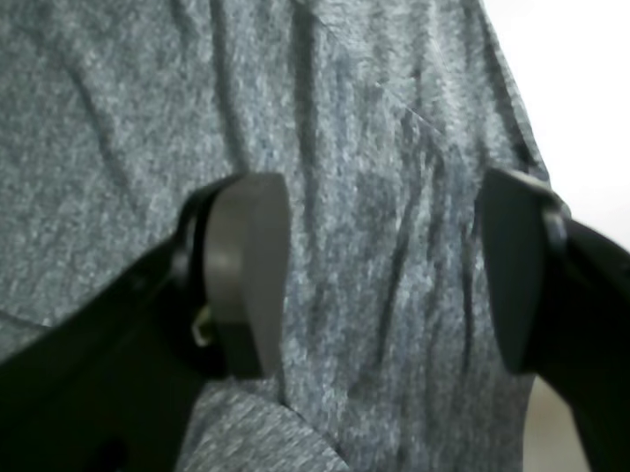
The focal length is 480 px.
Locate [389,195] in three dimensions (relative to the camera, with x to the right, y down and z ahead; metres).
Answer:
(0.039, -0.021, 0.245)

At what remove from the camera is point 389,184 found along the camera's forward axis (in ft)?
0.804

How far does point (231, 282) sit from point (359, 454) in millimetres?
191

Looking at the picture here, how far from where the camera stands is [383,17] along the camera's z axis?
0.807ft

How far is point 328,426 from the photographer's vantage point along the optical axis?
0.799ft

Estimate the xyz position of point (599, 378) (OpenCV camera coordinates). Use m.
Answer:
(0.044, 0.022, 0.069)

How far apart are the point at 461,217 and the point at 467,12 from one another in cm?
10.8

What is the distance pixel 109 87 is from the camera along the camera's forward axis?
9.94 inches

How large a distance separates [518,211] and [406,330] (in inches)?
6.40

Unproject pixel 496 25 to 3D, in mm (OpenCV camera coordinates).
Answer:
(96, -112, 242)

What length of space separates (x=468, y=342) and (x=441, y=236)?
0.056 meters

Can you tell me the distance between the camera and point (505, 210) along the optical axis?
96 millimetres

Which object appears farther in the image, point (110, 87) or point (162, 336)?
point (110, 87)

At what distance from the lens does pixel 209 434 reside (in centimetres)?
24.5

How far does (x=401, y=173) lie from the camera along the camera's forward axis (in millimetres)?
245

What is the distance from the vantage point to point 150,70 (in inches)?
9.91

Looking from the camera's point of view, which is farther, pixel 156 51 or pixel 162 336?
pixel 156 51

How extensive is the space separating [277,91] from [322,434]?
173 millimetres

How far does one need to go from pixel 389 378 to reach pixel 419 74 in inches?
6.19

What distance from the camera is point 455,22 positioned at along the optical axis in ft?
0.799
